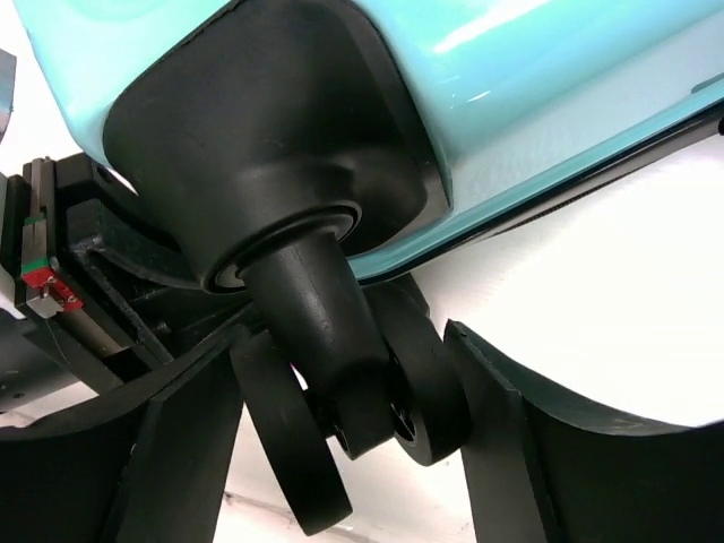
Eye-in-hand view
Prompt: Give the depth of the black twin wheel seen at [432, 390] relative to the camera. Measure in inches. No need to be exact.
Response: 4 in

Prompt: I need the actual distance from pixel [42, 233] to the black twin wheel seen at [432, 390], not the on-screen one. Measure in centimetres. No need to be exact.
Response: 12 cm

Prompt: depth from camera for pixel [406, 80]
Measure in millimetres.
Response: 98 mm

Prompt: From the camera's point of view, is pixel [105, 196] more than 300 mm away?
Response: no

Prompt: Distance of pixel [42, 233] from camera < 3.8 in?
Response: no

